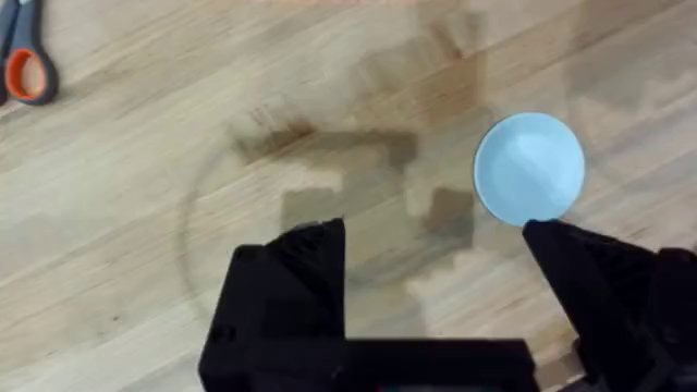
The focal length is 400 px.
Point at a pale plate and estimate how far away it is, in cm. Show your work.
Location: (529, 169)
Endpoints: (473, 179), (583, 156)
Size in the image = √((583 - 473)² + (179 - 156)²) = 112 px
Physical size ≈ 11.6 cm
Depth = focal length × physical size / size in the image = 400 × 11.6 / 112 = 41.4 cm
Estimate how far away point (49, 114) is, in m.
0.366
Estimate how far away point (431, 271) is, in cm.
40.4
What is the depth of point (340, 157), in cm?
38.9
